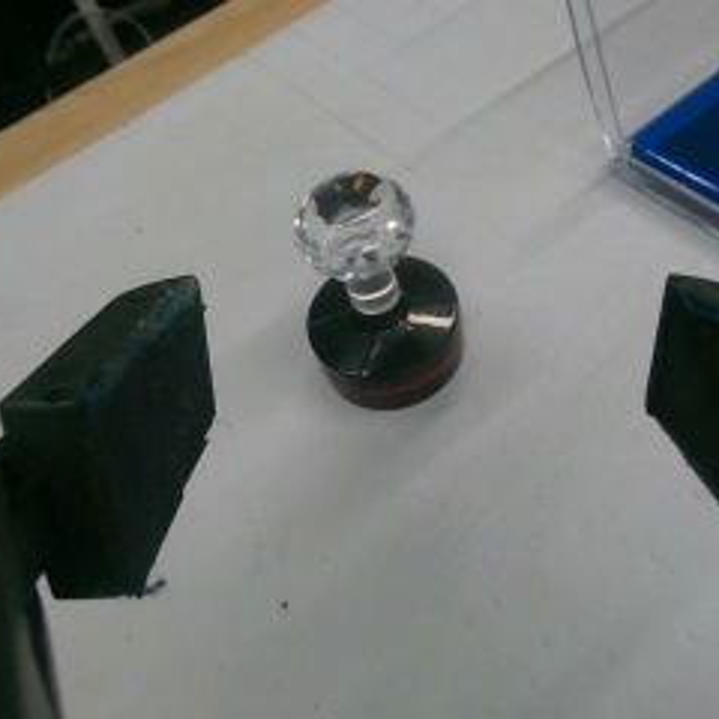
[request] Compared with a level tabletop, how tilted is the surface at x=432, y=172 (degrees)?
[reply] ~0°
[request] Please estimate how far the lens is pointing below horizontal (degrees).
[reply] ~54°
